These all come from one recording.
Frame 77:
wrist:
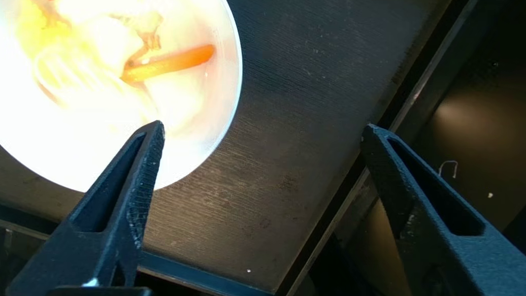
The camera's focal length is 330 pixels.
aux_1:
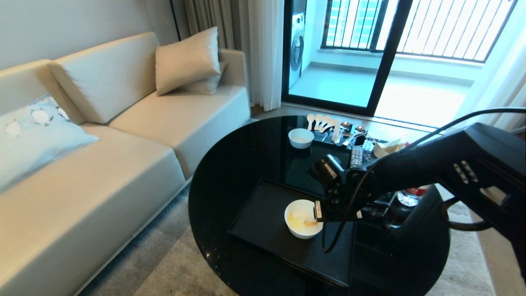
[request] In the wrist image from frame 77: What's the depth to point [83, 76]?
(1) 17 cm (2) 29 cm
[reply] (1) 17 cm
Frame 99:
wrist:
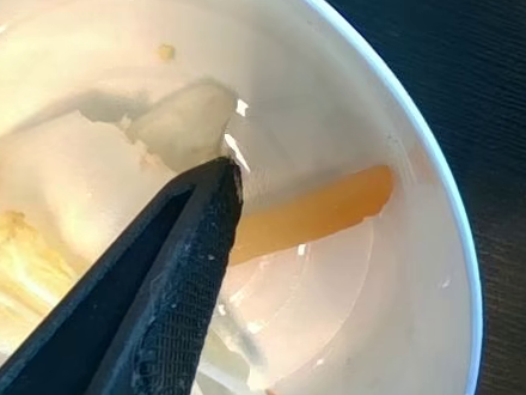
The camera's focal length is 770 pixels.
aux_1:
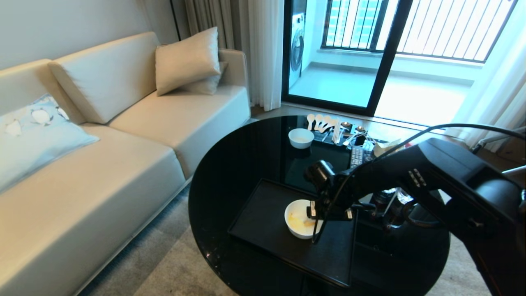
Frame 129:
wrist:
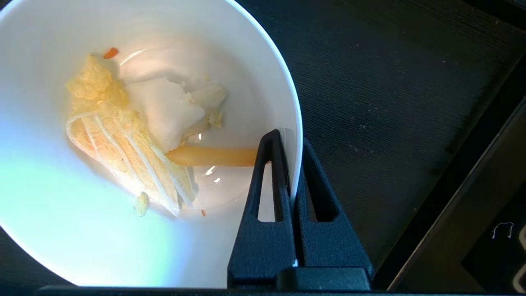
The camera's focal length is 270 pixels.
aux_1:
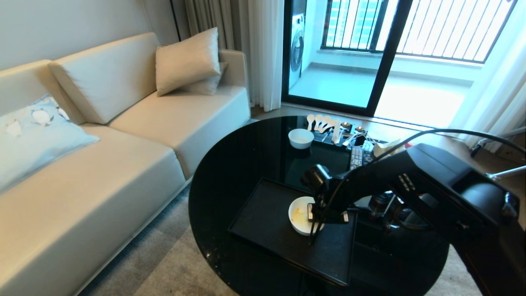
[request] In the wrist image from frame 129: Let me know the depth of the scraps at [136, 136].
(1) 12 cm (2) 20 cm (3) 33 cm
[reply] (1) 12 cm
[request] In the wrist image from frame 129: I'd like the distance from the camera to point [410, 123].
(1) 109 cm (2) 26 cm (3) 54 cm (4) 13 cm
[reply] (4) 13 cm
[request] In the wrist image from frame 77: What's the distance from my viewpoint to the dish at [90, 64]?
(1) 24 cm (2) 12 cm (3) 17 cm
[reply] (3) 17 cm
